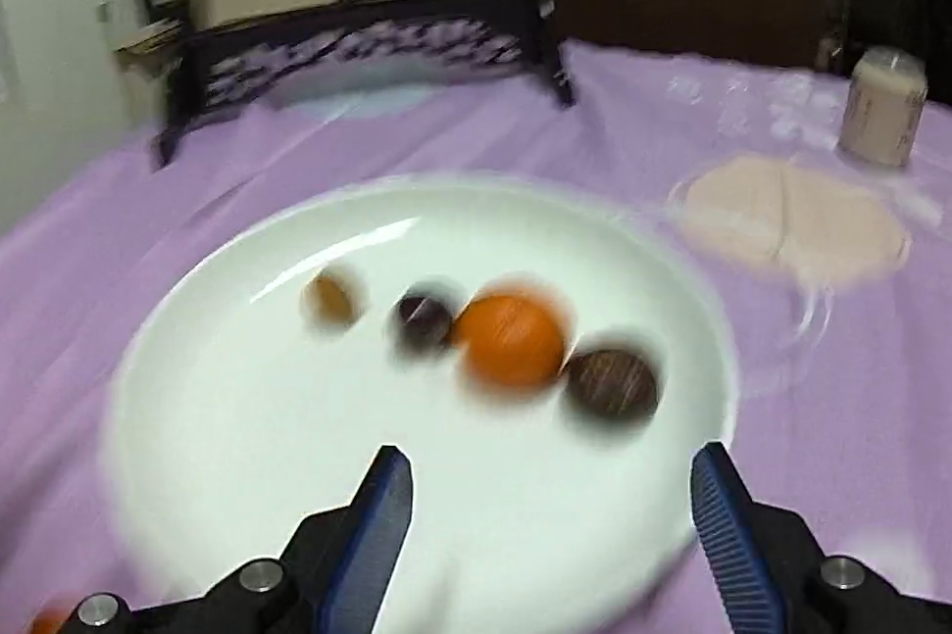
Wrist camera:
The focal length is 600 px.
How far should the jaws open to grab the orange at (513,342)?
A: 76 millimetres
B: 47 millimetres
B
Which is at less depth: the brownish fruit at (331,298) or the orange at (513,342)?
A: the orange
B: the brownish fruit
A
Determine the distance from the pale jar at (883,107) to the brownish fruit at (331,298).
A: 85 millimetres
B: 413 millimetres
C: 243 millimetres
D: 144 millimetres
B
